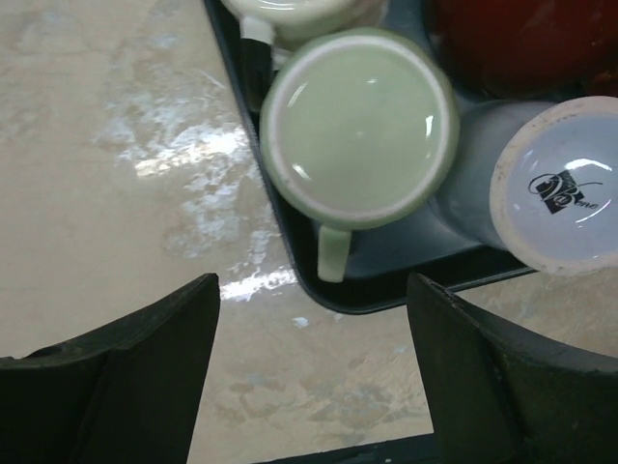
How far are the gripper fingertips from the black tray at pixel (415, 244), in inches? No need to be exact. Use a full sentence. Measured from the fingertips, the black tray at pixel (415, 244) is 5 in away.
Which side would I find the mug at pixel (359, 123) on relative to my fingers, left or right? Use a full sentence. Horizontally, the mug at pixel (359, 123) is offset from the gripper to the right.
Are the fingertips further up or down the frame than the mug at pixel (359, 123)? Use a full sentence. In the frame, the fingertips appear further down.
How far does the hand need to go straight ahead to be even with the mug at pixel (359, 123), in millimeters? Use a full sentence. In the gripper's forward direction, the gap from the tips to the mug at pixel (359, 123) measures 48 mm.
